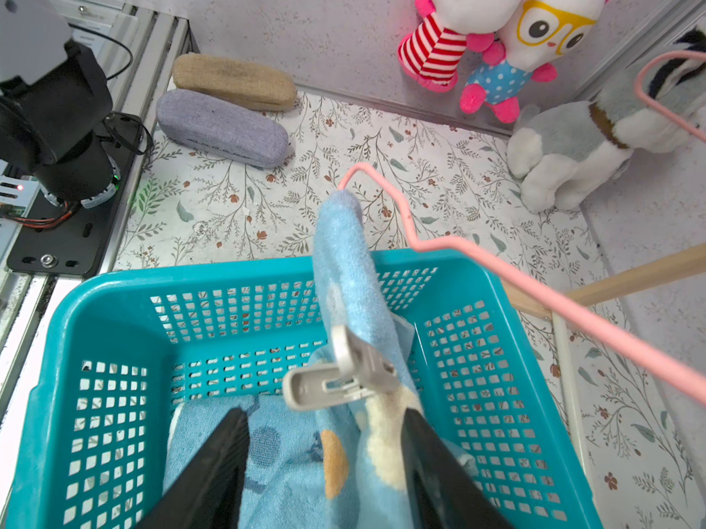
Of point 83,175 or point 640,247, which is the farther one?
point 640,247

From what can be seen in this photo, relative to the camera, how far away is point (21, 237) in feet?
0.824

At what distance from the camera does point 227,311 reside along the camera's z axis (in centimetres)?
24.4

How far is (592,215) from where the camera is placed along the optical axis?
60.0cm

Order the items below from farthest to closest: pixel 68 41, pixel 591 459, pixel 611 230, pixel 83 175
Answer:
1. pixel 611 230
2. pixel 591 459
3. pixel 83 175
4. pixel 68 41

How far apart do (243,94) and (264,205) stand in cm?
15.3

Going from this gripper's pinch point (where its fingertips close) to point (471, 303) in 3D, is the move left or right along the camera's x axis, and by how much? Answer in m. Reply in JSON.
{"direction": "right", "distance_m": 0.126}

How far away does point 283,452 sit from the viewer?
0.231m

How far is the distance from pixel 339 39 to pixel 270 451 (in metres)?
0.564

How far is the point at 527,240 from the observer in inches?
19.74

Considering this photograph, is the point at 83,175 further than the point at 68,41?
Yes

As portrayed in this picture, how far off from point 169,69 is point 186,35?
4.13 inches

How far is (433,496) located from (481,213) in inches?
18.69

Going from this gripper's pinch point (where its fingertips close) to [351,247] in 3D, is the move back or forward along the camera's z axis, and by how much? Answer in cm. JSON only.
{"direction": "forward", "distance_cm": 7.7}

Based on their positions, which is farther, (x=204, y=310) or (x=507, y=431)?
(x=507, y=431)

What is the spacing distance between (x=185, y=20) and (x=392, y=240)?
1.525ft

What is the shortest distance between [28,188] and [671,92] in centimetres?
73.3

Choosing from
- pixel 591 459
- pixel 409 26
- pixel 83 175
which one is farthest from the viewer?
pixel 409 26

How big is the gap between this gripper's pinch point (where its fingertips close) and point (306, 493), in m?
0.145

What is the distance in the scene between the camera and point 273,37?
48.2 cm

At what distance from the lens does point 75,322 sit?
168 mm

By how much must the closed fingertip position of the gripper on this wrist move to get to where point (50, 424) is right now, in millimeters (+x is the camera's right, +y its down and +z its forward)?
(-157, 33, 52)

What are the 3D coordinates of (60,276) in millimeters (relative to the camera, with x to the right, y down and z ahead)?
(-283, 11, 258)

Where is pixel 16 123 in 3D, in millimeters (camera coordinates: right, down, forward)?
(-230, -90, 178)

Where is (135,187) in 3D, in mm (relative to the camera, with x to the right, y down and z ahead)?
(-252, -83, 315)

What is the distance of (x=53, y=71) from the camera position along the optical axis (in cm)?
17.3

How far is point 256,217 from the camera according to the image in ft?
1.160
